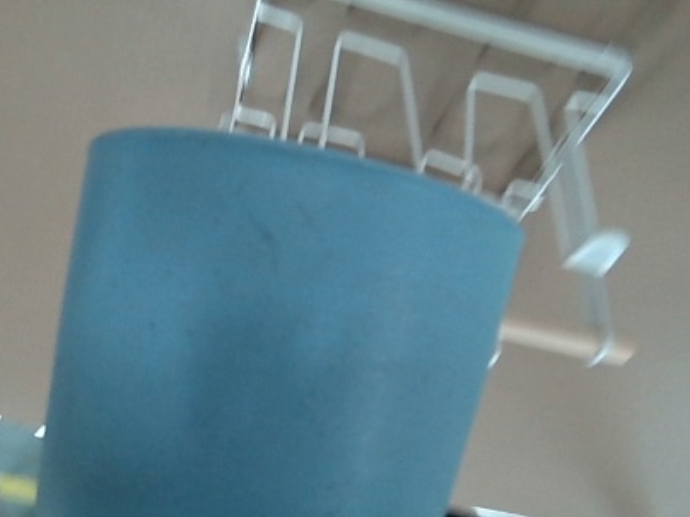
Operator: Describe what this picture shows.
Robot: A large blue cup fills the foreground, with a white wire rack that has a wooden rod behind it against a plain brownish surface.
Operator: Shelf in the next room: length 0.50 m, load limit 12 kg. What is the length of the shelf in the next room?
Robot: 0.50 m
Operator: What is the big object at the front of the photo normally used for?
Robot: Holding drinks
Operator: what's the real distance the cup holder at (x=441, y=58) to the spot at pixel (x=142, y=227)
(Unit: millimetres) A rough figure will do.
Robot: 365 mm
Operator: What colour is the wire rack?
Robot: The wire rack is white.
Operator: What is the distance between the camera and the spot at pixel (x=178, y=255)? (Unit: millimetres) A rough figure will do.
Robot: 100 mm
